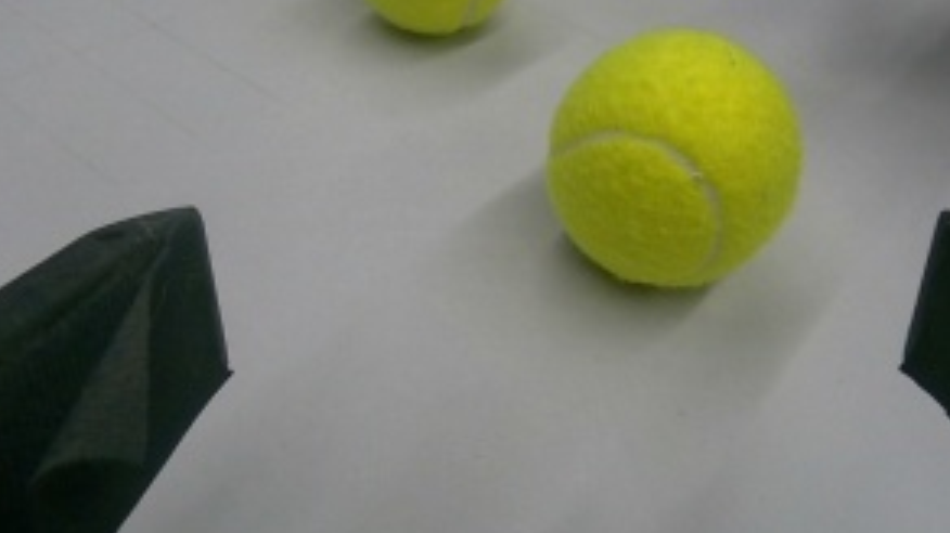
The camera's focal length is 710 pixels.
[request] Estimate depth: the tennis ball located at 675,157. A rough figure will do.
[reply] 16 cm
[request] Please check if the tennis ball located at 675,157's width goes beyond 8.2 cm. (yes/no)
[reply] no
